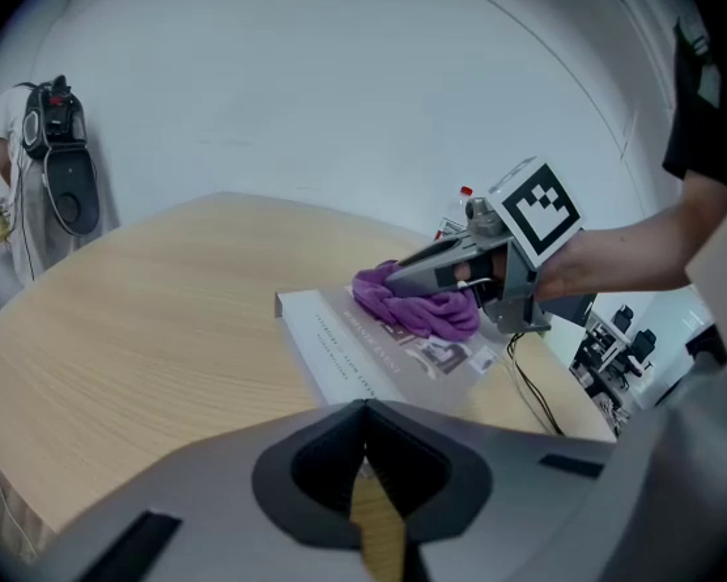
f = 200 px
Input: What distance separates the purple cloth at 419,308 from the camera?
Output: approximately 19.4 cm
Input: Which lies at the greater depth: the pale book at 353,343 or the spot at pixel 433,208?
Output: the spot at pixel 433,208
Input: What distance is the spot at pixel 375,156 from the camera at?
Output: approximately 77.8 cm
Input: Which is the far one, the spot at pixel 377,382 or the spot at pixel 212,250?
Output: the spot at pixel 212,250
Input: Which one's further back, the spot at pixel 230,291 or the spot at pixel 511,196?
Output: the spot at pixel 230,291
